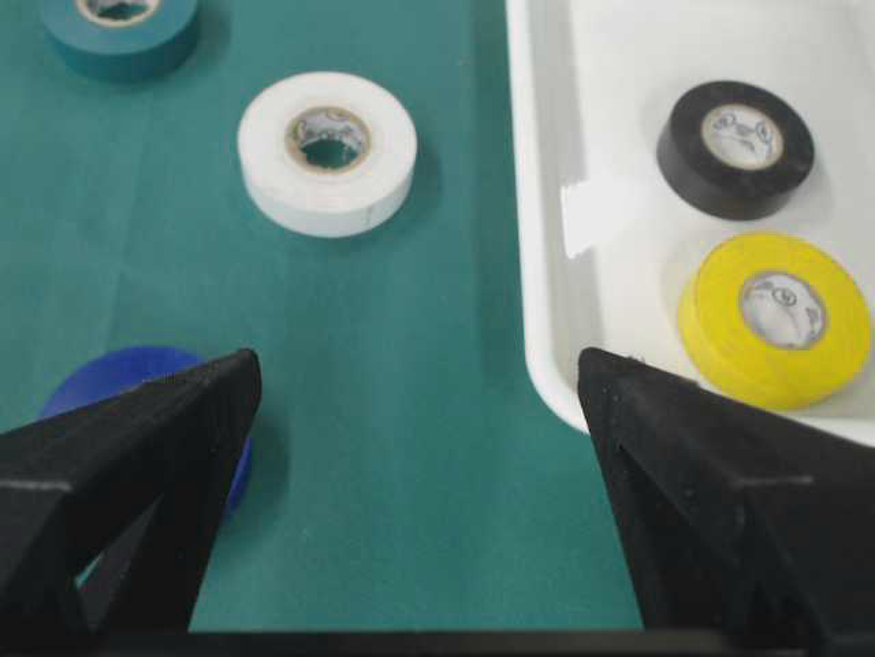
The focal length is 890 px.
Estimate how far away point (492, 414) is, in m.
0.34
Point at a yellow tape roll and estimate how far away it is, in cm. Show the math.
Location: (773, 318)
Edge pixels: (700, 267), (850, 379)
Size in pixels = sqrt((850 - 700)^2 + (379 - 267)^2) = 187 px
Actual size: about 7.2 cm
Distance = focal length * actual size / size in pixels = 890 * 7.2 / 187 = 34.3 cm
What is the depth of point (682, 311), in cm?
36.5
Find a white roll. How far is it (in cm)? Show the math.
Location: (311, 197)
Edge pixels: (239, 154), (416, 154)
Size in pixels = 416 - 239 = 177 px
Actual size: about 7.4 cm
Distance = focal length * actual size / size in pixels = 890 * 7.4 / 177 = 37.2 cm
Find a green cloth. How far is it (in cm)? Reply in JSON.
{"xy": [420, 496], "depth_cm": 32.7}
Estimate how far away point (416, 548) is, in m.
0.32
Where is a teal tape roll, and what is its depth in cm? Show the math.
Location: (111, 40)
Edge pixels: (51, 41), (196, 41)
Size in pixels = 196 - 51 = 145 px
Actual size: about 6.2 cm
Distance = focal length * actual size / size in pixels = 890 * 6.2 / 145 = 38.1 cm
